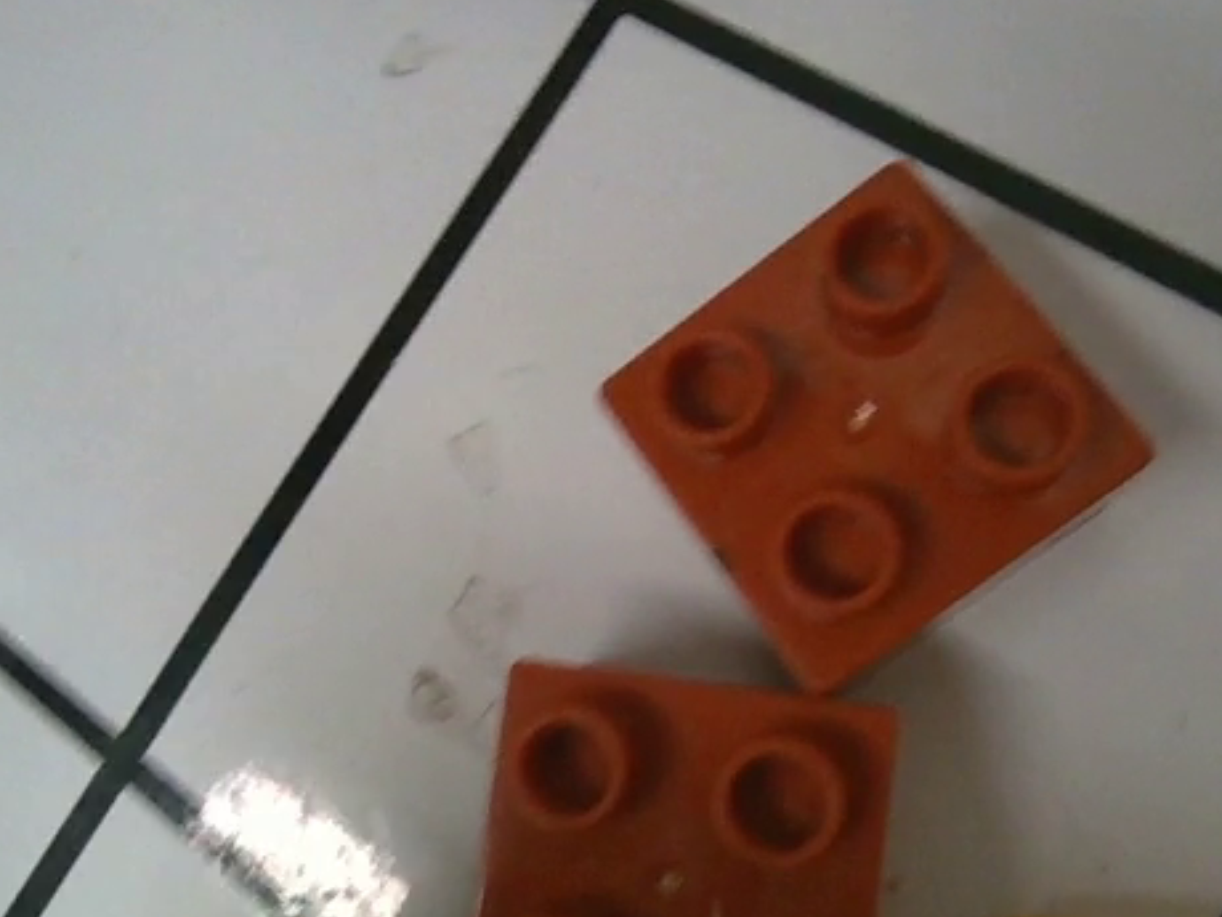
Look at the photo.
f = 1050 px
[request] Hey, how wide's the orange-brown brick at [875, 426]?
[reply] The orange-brown brick at [875, 426] has a width of 1.2 inches.
